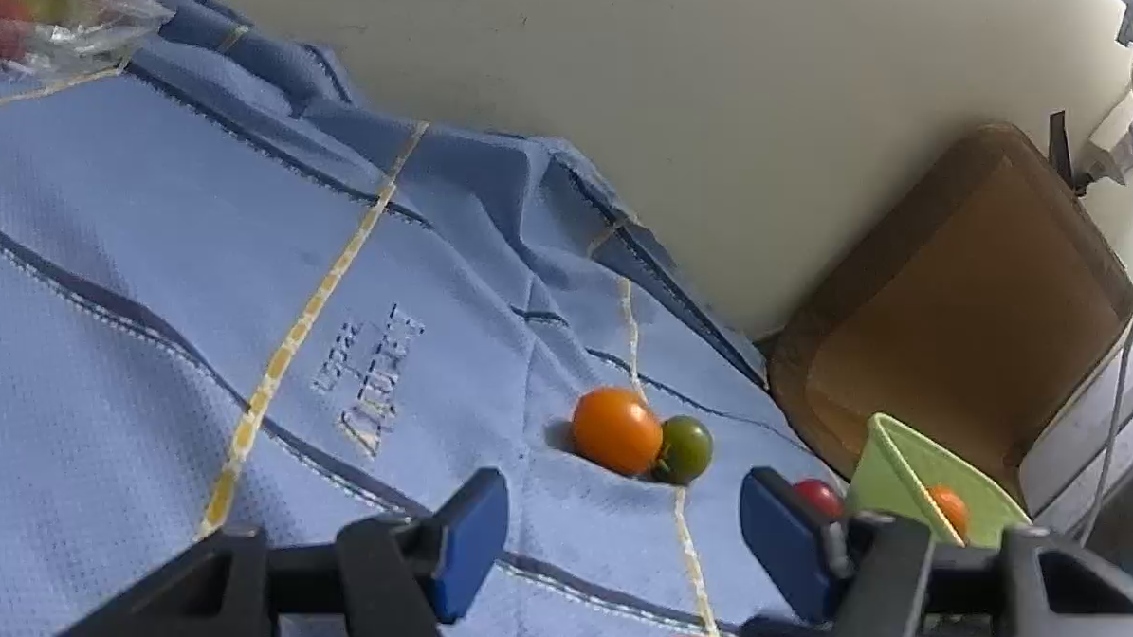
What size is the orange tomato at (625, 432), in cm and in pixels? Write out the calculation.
Real size ≈ 3.4 cm
Endpoints: (574, 415), (661, 444)
Size in the image = √((661 − 574)² + (444 − 415)²) = 92 px
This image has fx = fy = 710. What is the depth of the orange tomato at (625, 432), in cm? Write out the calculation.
Depth = focal length × real size / size in the image = 710 × 3.4 / 92 = 26.2 cm
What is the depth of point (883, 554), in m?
0.090
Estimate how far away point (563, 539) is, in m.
0.211
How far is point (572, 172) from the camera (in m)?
0.411
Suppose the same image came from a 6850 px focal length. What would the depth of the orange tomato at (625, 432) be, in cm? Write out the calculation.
Depth = focal length × real size / size in the image = 6850 × 3.4 / 92 = 253.2 cm
